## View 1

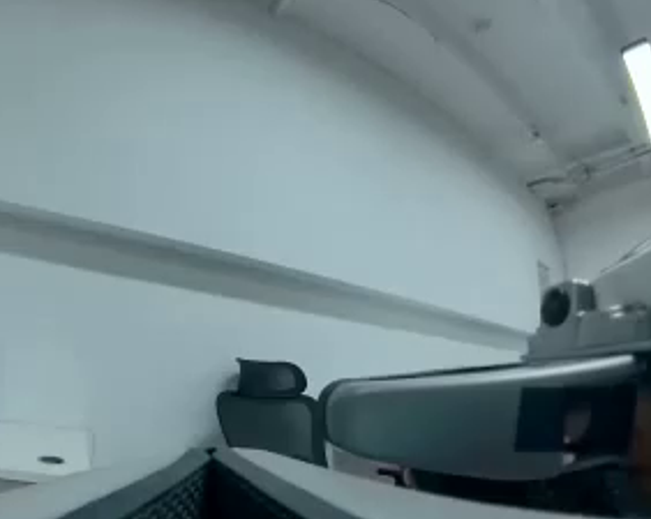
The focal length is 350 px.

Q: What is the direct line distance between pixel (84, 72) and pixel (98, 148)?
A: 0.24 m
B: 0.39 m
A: B
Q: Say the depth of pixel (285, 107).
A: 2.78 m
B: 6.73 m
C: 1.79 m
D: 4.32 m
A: C
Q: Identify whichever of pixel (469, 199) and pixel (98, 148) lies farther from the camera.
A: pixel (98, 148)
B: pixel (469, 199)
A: B
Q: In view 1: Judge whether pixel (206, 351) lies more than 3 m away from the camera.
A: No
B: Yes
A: A
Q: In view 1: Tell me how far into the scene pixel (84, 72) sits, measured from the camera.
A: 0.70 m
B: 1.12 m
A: B
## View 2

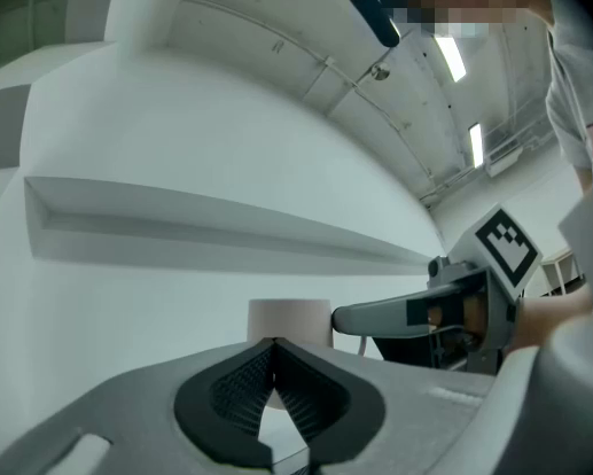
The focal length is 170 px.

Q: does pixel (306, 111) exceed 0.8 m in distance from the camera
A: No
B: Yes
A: B
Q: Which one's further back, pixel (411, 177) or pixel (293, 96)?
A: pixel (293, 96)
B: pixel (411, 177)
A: B
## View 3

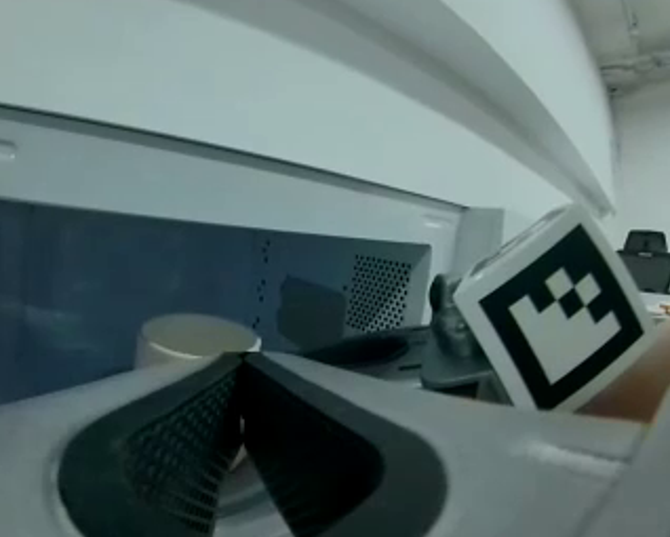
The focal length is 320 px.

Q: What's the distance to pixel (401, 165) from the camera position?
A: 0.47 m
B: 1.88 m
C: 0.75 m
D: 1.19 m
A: C
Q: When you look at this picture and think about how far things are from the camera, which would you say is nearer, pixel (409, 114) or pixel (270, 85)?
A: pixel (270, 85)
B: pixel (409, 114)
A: A
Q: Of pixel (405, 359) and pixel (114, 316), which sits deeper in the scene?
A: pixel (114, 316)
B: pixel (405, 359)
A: A
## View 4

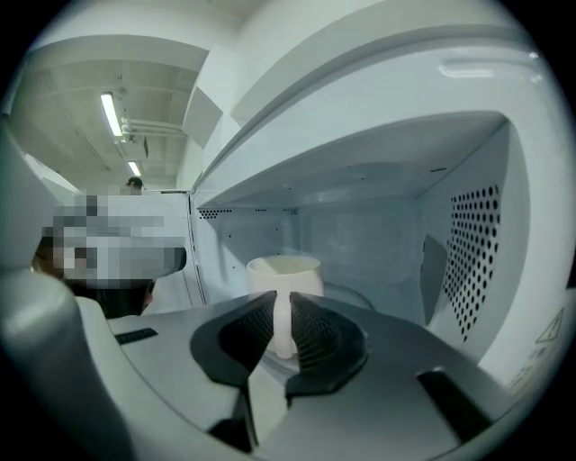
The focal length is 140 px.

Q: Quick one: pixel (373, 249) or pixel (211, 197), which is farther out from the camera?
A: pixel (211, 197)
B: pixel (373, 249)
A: B
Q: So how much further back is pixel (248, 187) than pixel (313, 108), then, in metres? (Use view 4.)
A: 0.07 m.
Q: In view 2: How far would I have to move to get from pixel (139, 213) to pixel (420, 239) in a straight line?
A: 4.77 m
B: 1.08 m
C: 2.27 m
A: C
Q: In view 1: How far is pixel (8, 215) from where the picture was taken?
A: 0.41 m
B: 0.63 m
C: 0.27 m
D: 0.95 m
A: D
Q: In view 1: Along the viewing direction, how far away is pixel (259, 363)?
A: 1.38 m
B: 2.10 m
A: A
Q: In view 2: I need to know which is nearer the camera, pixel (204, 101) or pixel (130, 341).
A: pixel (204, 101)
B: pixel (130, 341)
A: B
